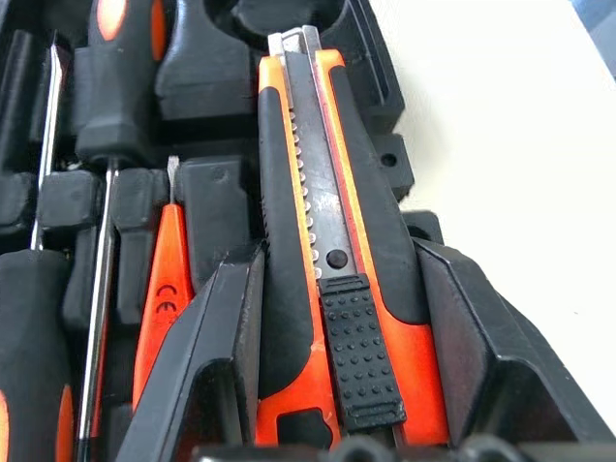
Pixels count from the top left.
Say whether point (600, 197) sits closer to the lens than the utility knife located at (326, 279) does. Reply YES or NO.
NO
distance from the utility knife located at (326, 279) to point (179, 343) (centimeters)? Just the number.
3.9
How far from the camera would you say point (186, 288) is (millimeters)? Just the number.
105
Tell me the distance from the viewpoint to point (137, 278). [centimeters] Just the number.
11.0
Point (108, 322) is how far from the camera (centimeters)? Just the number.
10.8
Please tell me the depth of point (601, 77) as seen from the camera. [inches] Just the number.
6.6
